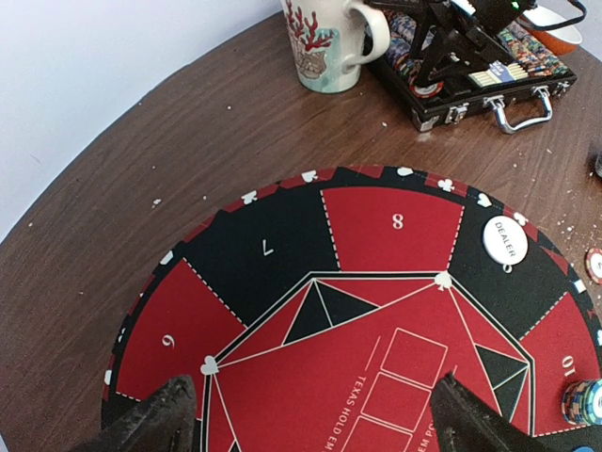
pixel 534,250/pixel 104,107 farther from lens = pixel 104,107
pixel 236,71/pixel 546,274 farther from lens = pixel 236,71
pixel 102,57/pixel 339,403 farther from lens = pixel 102,57
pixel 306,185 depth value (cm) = 29
